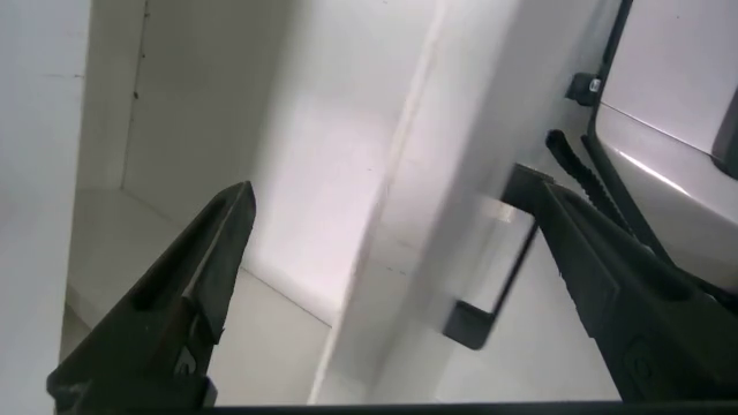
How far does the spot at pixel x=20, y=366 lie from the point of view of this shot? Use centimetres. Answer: 17.0 centimetres
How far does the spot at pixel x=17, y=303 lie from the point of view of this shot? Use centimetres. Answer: 16.0 centimetres
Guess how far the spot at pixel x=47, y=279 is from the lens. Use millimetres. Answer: 167 millimetres
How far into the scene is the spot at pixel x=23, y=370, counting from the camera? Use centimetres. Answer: 17.3 centimetres
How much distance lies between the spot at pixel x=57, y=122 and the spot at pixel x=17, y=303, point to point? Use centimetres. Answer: 7.9 centimetres
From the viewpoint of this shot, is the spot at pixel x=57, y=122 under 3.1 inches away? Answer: no
